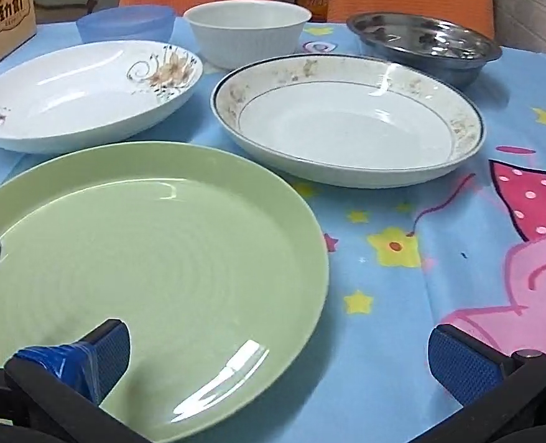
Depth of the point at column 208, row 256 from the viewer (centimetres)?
Roughly 21.5 cm.
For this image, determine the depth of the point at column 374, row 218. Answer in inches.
Roughly 9.6 in.
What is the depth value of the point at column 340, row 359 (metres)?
Roughly 0.176 m.
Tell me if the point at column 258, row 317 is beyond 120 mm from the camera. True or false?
True.
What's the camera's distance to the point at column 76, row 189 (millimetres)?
Roughly 250 mm.
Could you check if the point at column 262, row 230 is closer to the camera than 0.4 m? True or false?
True.
